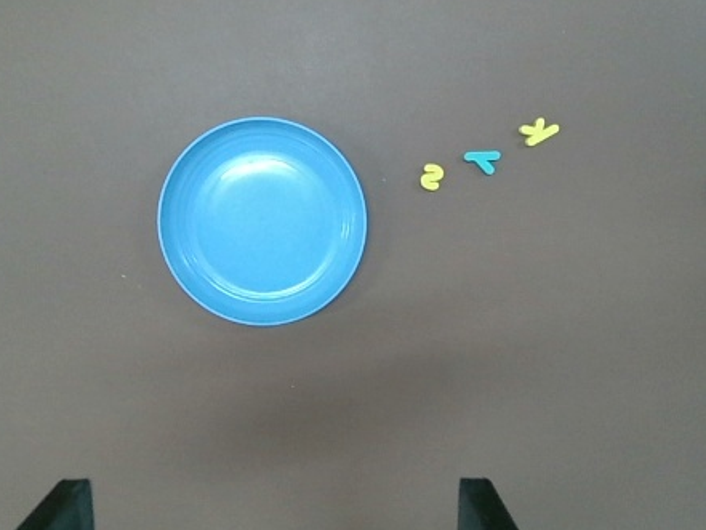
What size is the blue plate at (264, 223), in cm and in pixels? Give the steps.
True size ≈ 19.8 cm
Edges: (262, 117), (262, 325)
Size in pixels = 325 − 117 = 208 px
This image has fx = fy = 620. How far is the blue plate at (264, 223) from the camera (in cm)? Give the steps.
Depth = focal length × true size ÷ size in pixels = 620 × 19.8 ÷ 208 = 59.0 cm
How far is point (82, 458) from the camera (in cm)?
64.3
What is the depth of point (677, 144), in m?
0.605
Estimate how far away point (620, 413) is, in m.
0.643
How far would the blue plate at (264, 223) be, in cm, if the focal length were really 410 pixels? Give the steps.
Depth = focal length × true size ÷ size in pixels = 410 × 19.8 ÷ 208 = 39.0 cm
